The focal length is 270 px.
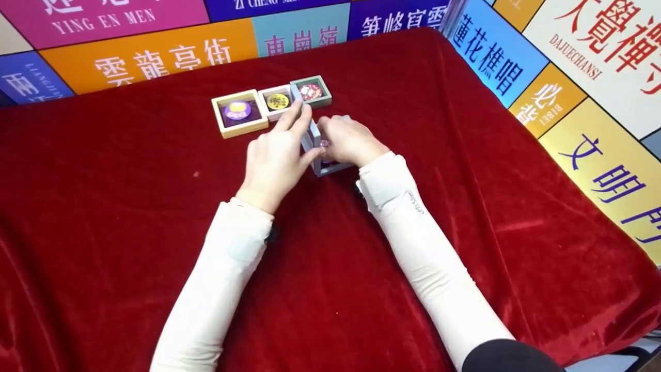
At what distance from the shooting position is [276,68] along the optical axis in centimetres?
62.2

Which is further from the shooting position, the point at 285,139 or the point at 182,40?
the point at 182,40

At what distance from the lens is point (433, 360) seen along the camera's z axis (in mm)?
360

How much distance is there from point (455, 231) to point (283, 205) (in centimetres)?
28.6

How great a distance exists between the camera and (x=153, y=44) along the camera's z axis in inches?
21.69

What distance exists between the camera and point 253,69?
618 mm

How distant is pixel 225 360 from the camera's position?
35.0 cm

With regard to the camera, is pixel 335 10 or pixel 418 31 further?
pixel 418 31

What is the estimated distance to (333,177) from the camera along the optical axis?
1.606 ft

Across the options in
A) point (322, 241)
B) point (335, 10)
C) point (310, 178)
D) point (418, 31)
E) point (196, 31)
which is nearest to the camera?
point (322, 241)

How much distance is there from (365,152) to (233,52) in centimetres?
43.9

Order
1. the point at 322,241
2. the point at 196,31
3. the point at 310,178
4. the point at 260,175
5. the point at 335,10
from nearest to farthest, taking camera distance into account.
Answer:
1. the point at 260,175
2. the point at 322,241
3. the point at 310,178
4. the point at 196,31
5. the point at 335,10

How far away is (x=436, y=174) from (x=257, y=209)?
337 millimetres

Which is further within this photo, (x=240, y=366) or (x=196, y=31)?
(x=196, y=31)

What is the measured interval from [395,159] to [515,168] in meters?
0.297

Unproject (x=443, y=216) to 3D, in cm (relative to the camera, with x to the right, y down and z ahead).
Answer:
(20.2, 4.5, 46.1)

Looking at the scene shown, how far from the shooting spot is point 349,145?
0.397 meters

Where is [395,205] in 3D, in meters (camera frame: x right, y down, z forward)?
(0.098, 0.020, 0.370)

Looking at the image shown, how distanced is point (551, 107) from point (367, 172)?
1.579ft

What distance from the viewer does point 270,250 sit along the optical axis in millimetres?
412

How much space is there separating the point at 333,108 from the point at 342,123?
0.152m

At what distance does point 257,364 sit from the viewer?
346 millimetres

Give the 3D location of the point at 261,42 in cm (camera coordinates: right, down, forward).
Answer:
(-14.2, -33.5, 61.7)
